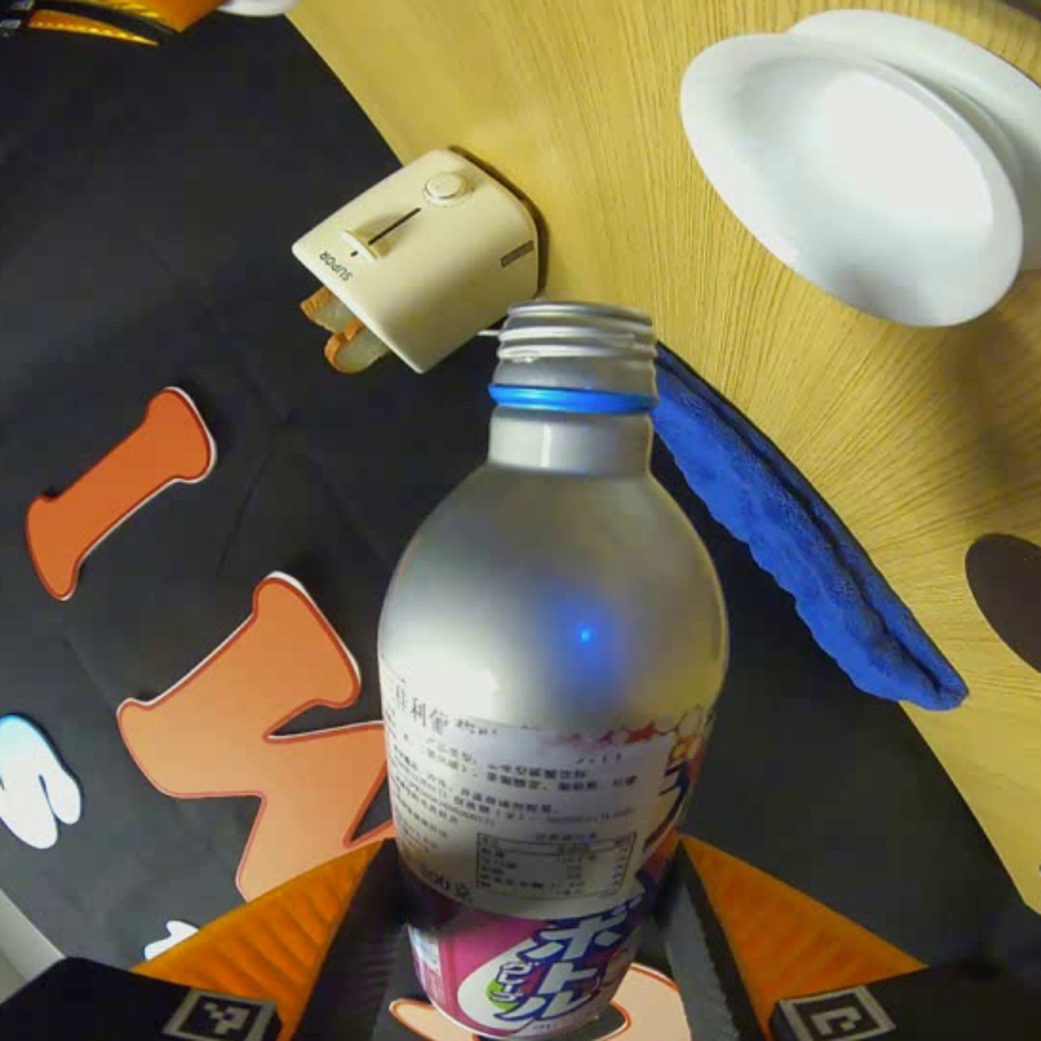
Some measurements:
how wide would u say the bottle is
Answer:
5.5 centimetres.
Nearer to camera: the bottle, or the blue cloth?
Answer:
The bottle.
